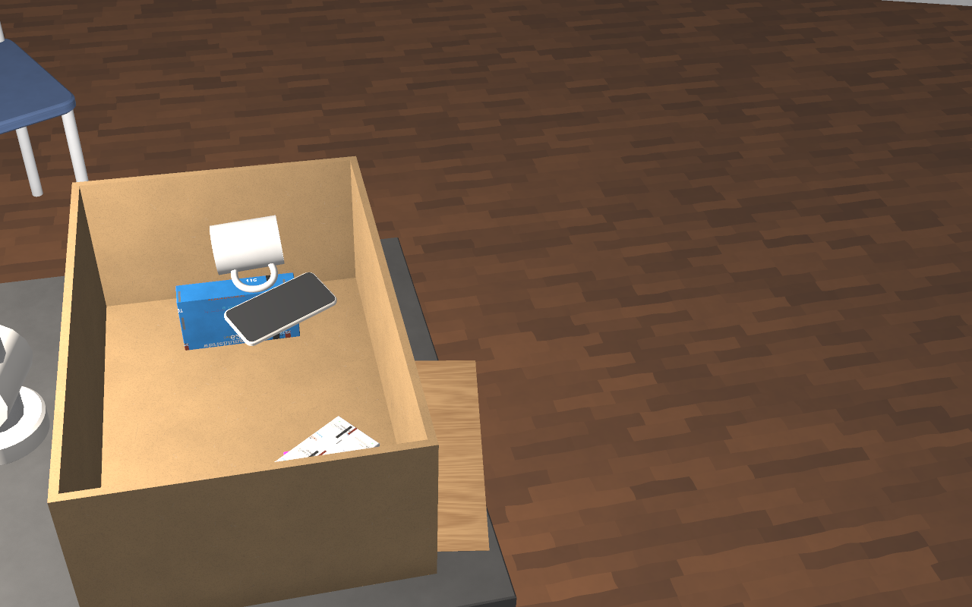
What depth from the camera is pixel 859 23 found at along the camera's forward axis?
164.79 inches

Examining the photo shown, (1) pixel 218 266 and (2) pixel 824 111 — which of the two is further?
(2) pixel 824 111

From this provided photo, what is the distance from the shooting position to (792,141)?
11.463ft

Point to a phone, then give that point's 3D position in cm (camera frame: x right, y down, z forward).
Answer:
[279, 308], at (-28.8, 0.7, 157.3)

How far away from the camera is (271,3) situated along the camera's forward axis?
4.141 metres

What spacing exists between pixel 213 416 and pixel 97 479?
0.604ft

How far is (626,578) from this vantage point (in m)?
2.171

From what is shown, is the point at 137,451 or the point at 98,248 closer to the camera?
the point at 137,451

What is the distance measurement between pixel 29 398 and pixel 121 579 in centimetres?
39.3

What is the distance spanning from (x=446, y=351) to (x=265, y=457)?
120.5 cm

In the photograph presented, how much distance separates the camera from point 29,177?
307.3 cm

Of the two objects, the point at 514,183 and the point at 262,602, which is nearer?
the point at 262,602

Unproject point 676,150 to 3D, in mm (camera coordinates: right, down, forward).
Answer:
(580, -465, 3426)

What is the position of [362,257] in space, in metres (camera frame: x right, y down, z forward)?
(-0.180, -0.067, 1.648)

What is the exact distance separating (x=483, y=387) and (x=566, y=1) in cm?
215.4

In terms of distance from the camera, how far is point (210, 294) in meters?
1.596

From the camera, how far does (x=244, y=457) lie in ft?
4.858

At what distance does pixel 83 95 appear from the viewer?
11.669ft
